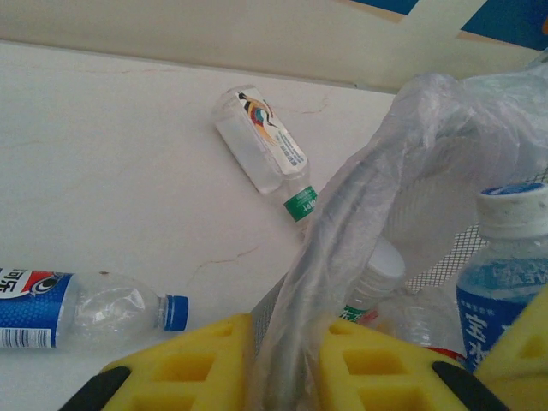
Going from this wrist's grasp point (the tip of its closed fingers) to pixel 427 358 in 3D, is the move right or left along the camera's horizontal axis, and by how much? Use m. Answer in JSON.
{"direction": "right", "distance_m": 0.028}

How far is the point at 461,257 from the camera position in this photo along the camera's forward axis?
207 mm

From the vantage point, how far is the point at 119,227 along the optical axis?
0.342 meters

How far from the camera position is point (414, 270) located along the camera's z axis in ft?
0.681

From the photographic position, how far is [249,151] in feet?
1.315

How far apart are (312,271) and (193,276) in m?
0.289

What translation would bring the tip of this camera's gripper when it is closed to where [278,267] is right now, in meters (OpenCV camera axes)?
(0.003, 0.037, 0.296)

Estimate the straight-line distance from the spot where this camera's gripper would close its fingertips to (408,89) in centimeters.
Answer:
9.7

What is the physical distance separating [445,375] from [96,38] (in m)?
0.525

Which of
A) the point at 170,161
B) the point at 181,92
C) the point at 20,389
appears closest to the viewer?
the point at 20,389

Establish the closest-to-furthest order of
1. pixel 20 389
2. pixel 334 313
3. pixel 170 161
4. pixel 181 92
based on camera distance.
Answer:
pixel 334 313
pixel 20 389
pixel 170 161
pixel 181 92

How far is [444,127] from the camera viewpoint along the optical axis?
12.5 cm

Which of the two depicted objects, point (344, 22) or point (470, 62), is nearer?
point (344, 22)

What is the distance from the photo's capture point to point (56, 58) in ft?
1.323

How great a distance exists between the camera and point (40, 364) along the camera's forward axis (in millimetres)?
270

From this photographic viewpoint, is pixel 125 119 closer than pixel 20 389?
No

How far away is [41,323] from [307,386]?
248 millimetres

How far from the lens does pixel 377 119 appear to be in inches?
23.21

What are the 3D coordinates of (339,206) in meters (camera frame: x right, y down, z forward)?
(0.018, 0.000, 0.094)

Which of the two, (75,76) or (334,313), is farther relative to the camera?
(75,76)

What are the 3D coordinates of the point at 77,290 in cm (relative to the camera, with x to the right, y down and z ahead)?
(-15.3, 6.7, 25.9)

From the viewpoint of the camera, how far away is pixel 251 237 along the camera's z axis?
39.4 cm

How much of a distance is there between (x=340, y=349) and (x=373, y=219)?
0.038 meters

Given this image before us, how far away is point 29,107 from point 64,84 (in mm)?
50

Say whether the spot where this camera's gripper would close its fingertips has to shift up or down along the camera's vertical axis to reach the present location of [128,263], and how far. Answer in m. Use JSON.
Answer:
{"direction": "down", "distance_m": 0.022}

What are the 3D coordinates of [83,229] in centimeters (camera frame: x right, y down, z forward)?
(-18.8, 2.4, 32.8)

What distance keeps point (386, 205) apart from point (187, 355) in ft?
0.213
